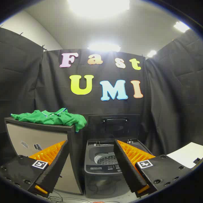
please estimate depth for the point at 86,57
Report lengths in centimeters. about 123 cm
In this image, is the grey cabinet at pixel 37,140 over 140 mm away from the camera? yep
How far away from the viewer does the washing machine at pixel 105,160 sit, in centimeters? about 49 cm
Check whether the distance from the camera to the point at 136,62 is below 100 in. yep
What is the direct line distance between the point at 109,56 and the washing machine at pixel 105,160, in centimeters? about 147 cm
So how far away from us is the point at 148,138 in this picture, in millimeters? about 1090 mm
